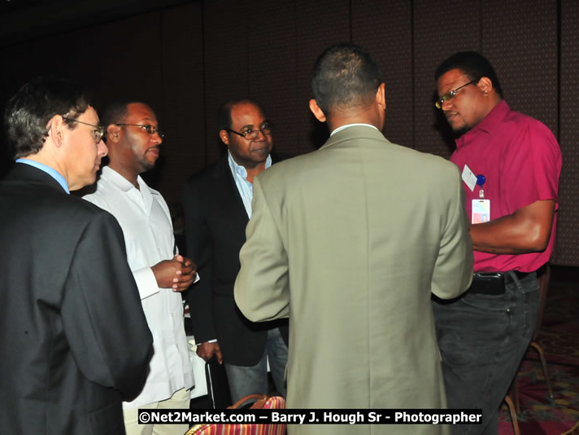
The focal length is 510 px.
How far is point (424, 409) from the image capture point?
1.43m

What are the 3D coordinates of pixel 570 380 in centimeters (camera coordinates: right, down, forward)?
(221, 128, 399)

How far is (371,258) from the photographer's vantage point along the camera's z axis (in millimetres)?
1356

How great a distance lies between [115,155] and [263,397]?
54.4 inches

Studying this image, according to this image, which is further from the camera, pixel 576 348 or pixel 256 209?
pixel 576 348

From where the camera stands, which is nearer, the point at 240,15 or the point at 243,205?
the point at 243,205

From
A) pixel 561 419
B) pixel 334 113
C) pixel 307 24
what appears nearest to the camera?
pixel 334 113

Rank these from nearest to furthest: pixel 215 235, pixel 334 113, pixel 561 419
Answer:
pixel 334 113, pixel 215 235, pixel 561 419

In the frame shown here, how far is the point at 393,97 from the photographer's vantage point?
19.9 ft

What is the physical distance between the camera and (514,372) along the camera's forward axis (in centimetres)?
200

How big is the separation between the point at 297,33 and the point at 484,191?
518 centimetres

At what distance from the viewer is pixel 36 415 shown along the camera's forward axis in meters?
1.25

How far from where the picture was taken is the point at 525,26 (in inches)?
206

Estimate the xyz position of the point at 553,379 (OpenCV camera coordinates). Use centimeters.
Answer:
(211, 129, 405)

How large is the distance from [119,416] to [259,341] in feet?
3.45

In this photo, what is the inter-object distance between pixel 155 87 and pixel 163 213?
632 cm

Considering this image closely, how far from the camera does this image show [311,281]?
138 centimetres

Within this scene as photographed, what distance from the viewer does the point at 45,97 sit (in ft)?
4.67

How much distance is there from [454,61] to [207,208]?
1.31m

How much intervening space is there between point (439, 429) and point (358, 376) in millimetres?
318

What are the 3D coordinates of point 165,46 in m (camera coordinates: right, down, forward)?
(-1.94, -2.68, 7.96)

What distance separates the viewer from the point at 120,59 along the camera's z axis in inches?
335

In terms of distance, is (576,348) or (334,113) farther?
(576,348)
